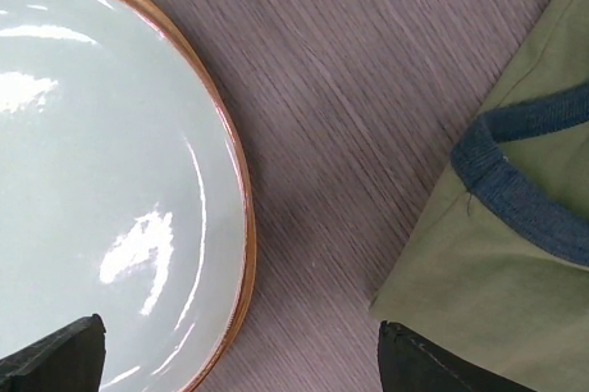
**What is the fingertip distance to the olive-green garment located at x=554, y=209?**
125 mm, roughly.

